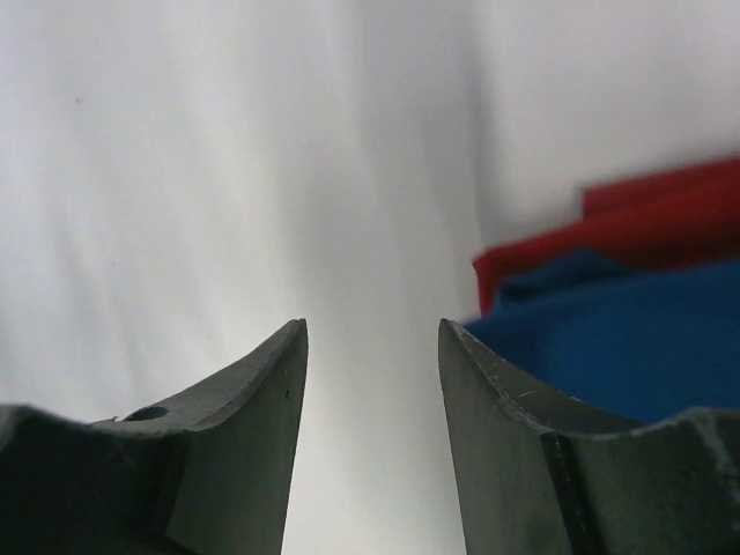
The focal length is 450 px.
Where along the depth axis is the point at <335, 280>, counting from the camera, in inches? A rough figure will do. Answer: Approx. 10in
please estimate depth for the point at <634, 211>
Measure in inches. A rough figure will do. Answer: Approx. 7in
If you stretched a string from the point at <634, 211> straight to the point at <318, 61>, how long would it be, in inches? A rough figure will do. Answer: Approx. 7in
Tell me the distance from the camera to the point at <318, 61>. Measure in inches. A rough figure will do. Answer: Approx. 9in
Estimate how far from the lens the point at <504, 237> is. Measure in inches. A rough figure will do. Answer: Approx. 8in
